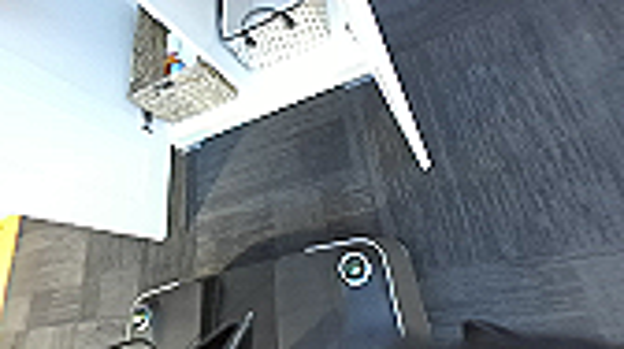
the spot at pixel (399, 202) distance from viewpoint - 33.9 in
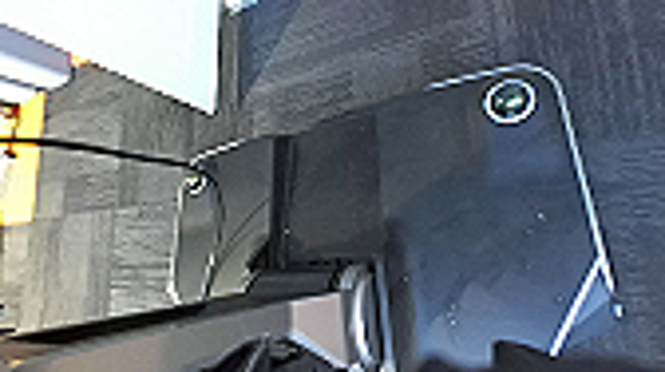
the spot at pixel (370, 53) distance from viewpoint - 32.8 in
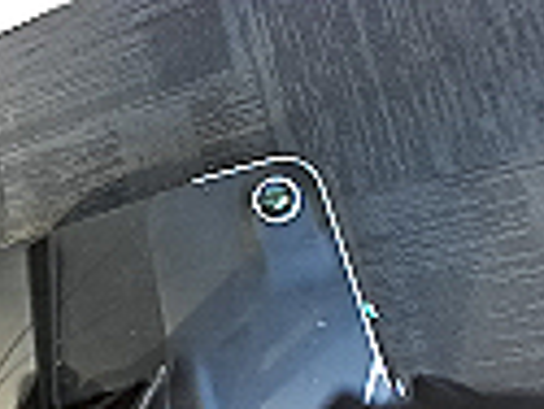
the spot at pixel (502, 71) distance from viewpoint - 27.9 in
